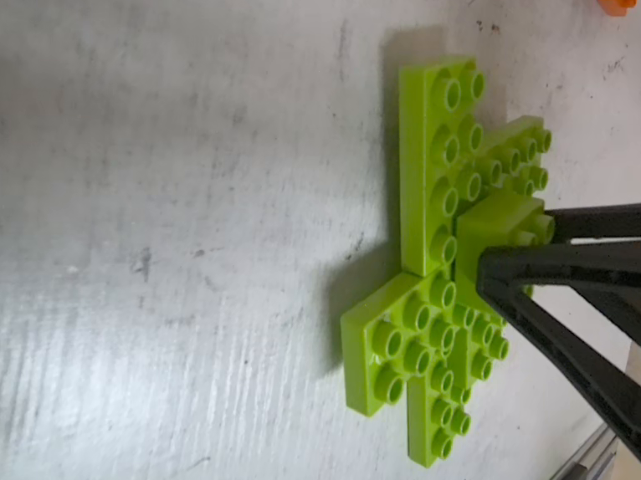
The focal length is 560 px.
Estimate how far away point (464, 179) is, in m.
0.187
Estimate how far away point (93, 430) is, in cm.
11.9
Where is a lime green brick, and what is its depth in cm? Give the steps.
Position in the image: (405, 324)
Edges: (397, 275), (406, 388)
Apparent size = √((406 - 397)² + (388 - 275)²) = 113 px
True size ≈ 3.5 cm
Depth = focal length × true size / apparent size = 560 × 3.5 / 113 = 17.3 cm
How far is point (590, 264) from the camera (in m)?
0.169
